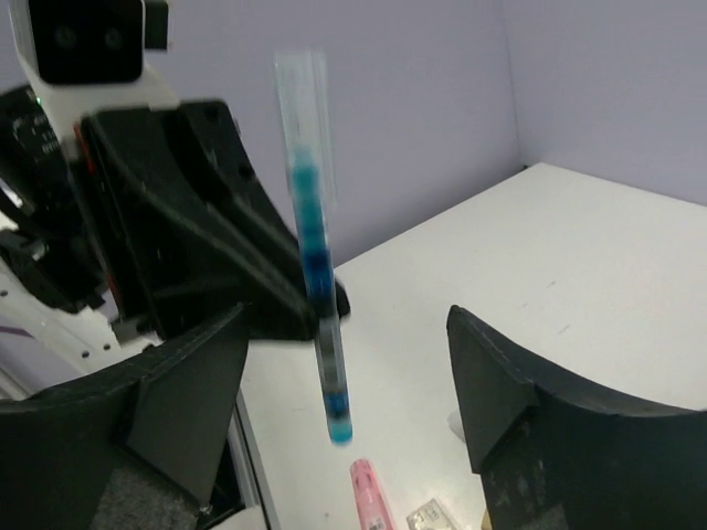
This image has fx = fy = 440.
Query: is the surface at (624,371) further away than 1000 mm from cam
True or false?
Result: False.
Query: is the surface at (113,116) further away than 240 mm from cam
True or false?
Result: False.
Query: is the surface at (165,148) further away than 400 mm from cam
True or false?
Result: False.
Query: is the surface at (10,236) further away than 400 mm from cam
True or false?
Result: False.
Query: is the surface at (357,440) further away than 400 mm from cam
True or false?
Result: True.
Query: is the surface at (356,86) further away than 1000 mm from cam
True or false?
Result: False.
